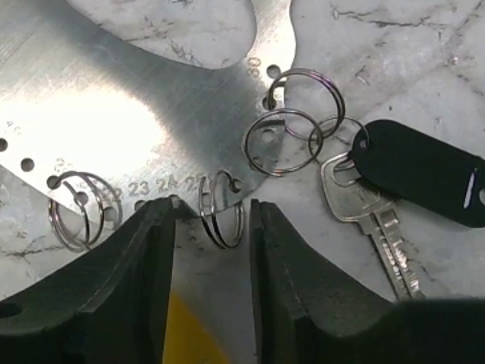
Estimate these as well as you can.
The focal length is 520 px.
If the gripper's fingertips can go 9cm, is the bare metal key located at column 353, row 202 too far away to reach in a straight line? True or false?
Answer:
False.
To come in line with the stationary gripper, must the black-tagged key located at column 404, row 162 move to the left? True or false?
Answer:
True.
